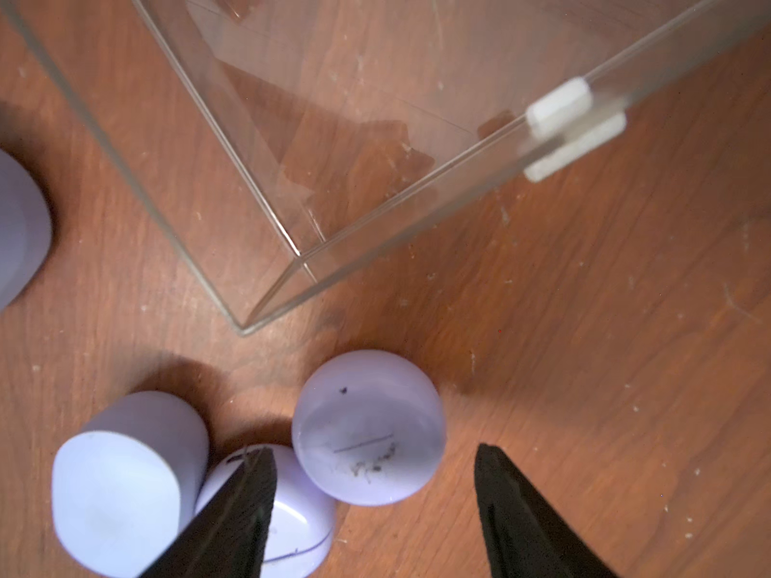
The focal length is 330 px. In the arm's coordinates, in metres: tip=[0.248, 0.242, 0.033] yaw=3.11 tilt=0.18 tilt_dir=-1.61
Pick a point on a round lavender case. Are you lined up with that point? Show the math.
Round lavender case: at (369, 425)
Spot straight below the gripper: (380, 468)
Offset right in the picture ~ -0.003 m
Offset up in the picture ~ 0.013 m
Picture right, in the arm's axes = (cos(yaw), sin(yaw)) = (cos(3.11), sin(3.11)) = (-1.000, 0.032)
Picture up, in the arm's axes = (-sin(yaw), cos(yaw)) = (-0.032, -1.000)
Move = offset right * picture right + offset up * picture up = -0.003 * (-1.000, 0.032) + 0.013 * (-0.032, -1.000) = (0.003, -0.013) m
New position = tip + move = (0.248, 0.242) + (0.003, -0.013) = (0.251, 0.229) m
Distance to move = sqrt(0.003**2 + (-0.013)**2) = 0.013 m
Lined up (within 0.02 m)? 0.013 < 0.02, so yes
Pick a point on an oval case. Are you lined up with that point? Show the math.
Oval case: at (126, 479)
Spot straight below the gripper: (380, 468)
Offset right in the picture ~ -0.078 m
Offset up in the picture ~ -0.006 m
Picture right, in the arm's axes = (cos(yaw), sin(yaw)) = (cos(3.11), sin(3.11)) = (-1.000, 0.032)
Picture up, in the arm's axes = (-sin(yaw), cos(yaw)) = (-0.032, -1.000)
Move = offset right * picture right + offset up * picture up = -0.078 * (-1.000, 0.032) + (-0.006) * (-0.032, -1.000) = (0.078, 0.004) m
New position = tip + move = (0.248, 0.242) + (0.078, 0.004) = (0.326, 0.246) m
Distance to move = sqrt(0.078**2 + 0.004**2) = 0.078 m
Lined up (within 0.02 m)? 0.078 >= 0.02, so no
